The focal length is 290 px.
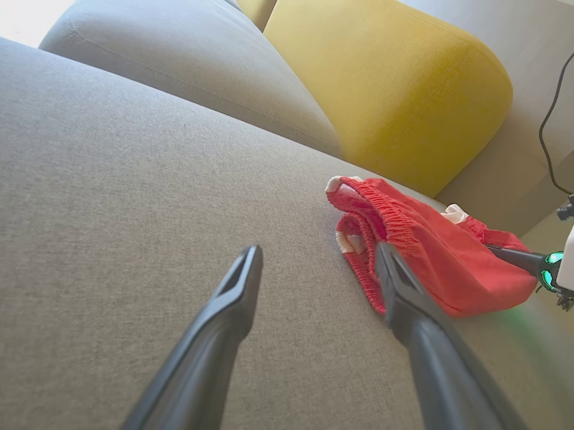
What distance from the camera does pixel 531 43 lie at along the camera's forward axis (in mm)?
702

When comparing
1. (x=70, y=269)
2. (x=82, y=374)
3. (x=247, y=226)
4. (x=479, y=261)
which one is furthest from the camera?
(x=479, y=261)

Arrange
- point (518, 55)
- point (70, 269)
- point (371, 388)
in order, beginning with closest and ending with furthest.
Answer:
point (70, 269) < point (371, 388) < point (518, 55)

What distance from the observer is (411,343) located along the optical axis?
0.073 metres

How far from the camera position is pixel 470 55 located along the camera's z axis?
0.591 meters

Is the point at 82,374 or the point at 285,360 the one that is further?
the point at 285,360

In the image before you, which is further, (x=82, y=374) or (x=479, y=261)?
(x=479, y=261)

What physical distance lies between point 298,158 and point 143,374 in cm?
28.0

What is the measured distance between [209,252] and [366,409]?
12.7cm

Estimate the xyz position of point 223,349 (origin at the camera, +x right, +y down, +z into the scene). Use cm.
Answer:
(-1.5, 3.3, 7.1)

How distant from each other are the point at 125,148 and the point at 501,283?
34.0cm

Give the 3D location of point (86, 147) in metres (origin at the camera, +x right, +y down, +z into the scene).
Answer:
(-0.126, -0.042, 0.196)

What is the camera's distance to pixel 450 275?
0.733ft

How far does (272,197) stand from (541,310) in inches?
20.56

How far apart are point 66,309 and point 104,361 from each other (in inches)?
1.06

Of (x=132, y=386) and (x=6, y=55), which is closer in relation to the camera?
(x=132, y=386)

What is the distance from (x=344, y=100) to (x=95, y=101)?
68.1 cm

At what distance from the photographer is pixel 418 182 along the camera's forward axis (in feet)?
2.535

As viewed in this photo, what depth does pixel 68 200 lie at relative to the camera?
16.0 centimetres

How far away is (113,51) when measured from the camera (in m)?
0.456

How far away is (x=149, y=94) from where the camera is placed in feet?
0.982

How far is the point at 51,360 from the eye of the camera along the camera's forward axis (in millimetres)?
109

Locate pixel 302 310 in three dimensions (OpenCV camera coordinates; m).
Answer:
(0.010, 0.059, 0.180)
